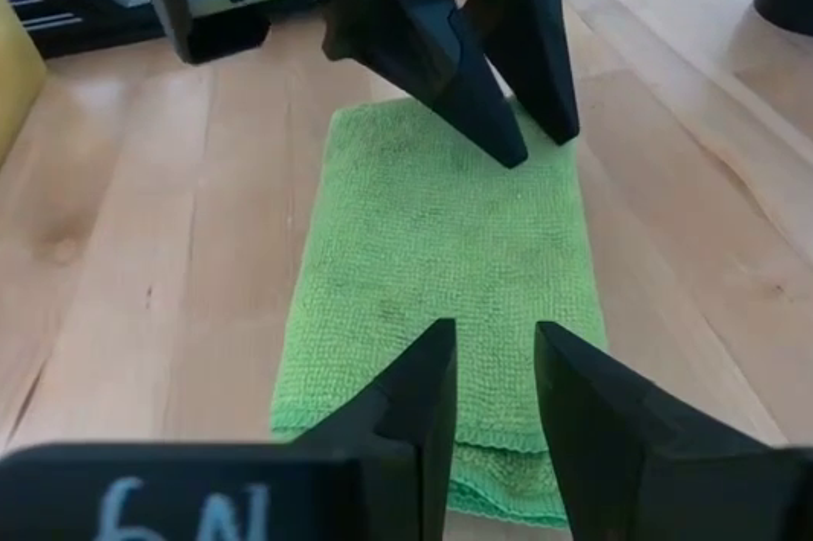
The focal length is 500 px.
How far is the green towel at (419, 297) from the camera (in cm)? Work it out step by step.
Physical span ~ 10.0 cm
Edge pixels: (300, 271), (604, 338)
Span in pixels = sqrt((604 - 300)**2 + (338 - 271)**2) = 311 px
Distance = focal length * physical span / span in pixels = 500 * 10.0 / 311 = 16.1 cm
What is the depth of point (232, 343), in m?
0.18
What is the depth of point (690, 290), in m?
0.18
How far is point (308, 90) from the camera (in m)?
0.29
